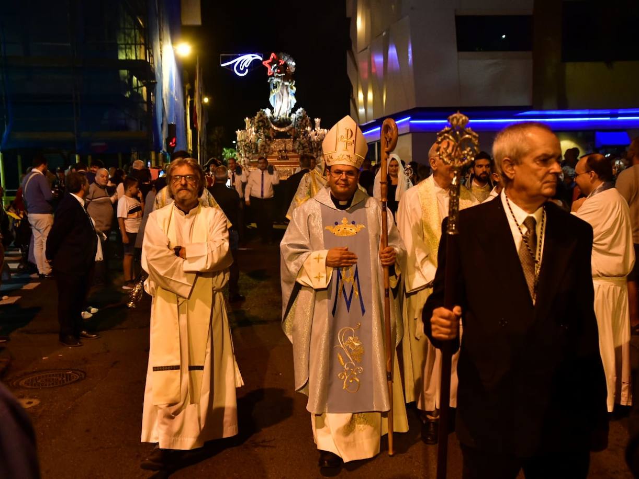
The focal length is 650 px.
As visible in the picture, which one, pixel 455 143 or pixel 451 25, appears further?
pixel 451 25

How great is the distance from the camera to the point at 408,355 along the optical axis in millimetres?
5524

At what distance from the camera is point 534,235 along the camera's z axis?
2.88 meters

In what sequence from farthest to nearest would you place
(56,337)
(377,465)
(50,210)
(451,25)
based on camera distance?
(451,25)
(50,210)
(56,337)
(377,465)

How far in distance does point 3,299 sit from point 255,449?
748 centimetres

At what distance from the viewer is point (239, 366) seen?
24.0 ft

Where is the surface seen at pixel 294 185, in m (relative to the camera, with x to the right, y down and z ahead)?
(-0.62, -1.33, 16.15)

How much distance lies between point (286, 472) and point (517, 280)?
2.67 m

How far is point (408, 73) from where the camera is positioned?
87.7 feet

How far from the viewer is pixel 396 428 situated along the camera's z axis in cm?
501

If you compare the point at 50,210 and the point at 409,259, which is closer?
the point at 409,259

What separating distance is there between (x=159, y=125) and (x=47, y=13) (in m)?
8.62

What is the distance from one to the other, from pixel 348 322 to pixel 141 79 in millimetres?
23996

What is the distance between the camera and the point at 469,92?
86.0ft

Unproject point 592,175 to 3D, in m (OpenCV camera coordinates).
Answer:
(2.27, -0.53, 5.39)

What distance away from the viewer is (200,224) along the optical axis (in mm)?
5036

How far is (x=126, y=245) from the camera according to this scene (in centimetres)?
1143

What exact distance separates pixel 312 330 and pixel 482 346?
7.32ft

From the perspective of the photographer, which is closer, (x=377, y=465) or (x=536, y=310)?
(x=536, y=310)

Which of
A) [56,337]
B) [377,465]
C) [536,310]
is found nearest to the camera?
[536,310]

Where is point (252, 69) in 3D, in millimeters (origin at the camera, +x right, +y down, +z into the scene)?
(-3867, -9807, 37725)

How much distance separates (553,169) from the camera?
9.36ft

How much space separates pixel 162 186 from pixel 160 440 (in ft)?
23.2
